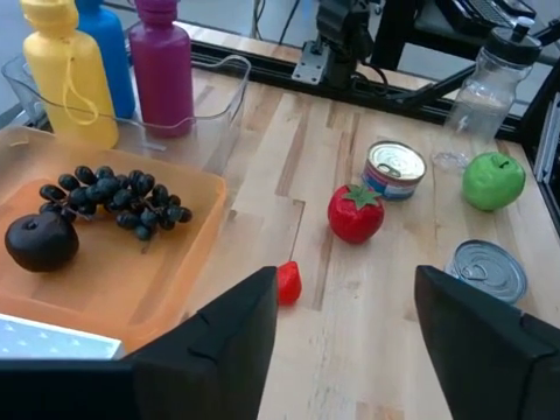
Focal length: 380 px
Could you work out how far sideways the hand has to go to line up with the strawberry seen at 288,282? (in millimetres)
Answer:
Probably 36 millimetres left.
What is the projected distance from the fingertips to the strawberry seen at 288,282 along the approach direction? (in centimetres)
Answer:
About 22.7 centimetres, forward only.
